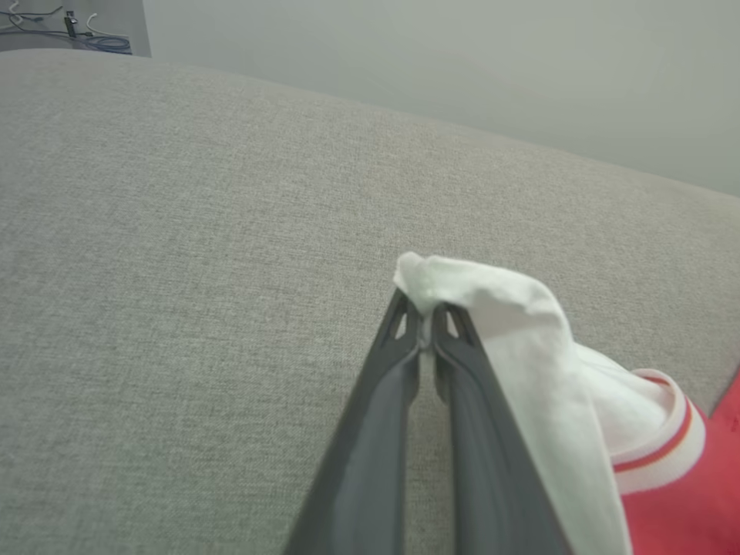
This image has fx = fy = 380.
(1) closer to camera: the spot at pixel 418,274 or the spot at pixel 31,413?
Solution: The spot at pixel 418,274
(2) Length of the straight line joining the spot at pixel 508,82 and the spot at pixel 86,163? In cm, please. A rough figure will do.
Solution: About 56 centimeters
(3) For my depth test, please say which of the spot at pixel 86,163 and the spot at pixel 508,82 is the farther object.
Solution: The spot at pixel 508,82
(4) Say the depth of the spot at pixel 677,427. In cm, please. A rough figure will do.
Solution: About 11 centimeters
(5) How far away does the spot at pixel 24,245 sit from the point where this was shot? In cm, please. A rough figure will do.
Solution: About 18 centimeters
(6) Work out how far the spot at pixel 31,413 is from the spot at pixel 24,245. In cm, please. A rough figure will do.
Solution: About 9 centimeters
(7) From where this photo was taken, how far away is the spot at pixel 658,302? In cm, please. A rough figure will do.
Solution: About 23 centimeters
